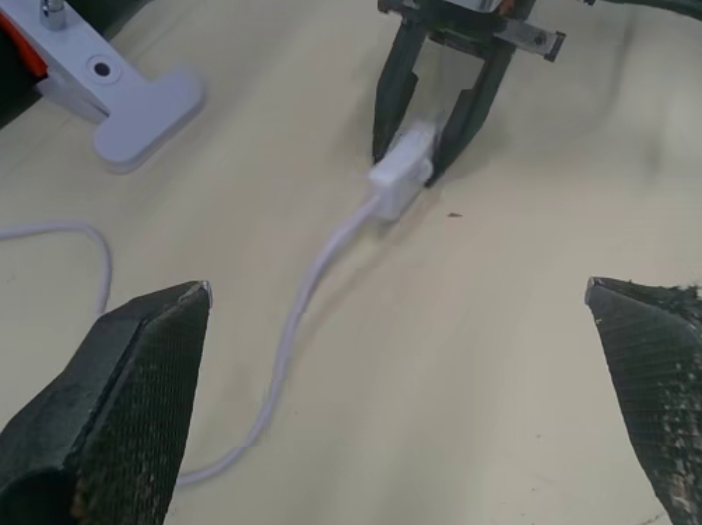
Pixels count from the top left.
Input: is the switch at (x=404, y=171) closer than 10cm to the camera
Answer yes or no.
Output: No
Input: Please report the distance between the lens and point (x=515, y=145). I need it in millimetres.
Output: Approximately 294mm
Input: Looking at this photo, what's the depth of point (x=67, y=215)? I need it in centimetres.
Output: Approximately 28.8cm
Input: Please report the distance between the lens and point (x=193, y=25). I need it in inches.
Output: Approximately 14.3in
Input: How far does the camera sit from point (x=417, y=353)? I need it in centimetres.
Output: Approximately 23.8cm
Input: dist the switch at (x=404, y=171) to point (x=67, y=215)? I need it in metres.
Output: Approximately 0.177m
